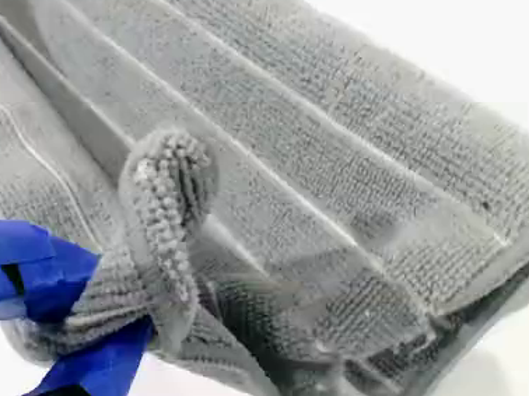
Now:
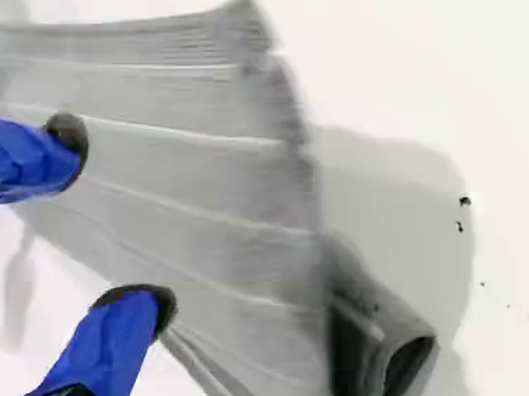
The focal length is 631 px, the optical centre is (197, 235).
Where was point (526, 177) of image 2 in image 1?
out of view
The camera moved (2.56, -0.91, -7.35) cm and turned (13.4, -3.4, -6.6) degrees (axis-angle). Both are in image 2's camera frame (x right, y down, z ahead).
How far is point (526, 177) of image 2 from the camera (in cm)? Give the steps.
Same point in image 1: out of view, so can't triangulate
Estimated depth ≈ 19.7 cm
